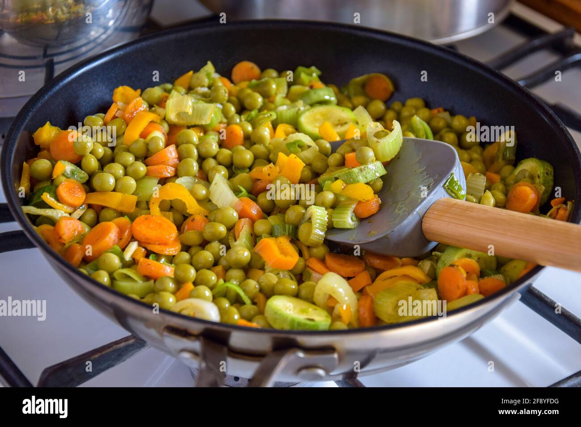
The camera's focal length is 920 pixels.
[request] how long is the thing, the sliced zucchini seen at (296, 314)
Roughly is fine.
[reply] 3 centimetres.
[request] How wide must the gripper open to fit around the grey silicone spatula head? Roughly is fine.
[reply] 7 centimetres.
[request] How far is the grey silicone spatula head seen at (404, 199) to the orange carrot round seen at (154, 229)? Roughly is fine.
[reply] 13 centimetres.
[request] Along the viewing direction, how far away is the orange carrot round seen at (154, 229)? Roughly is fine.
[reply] 47 centimetres.
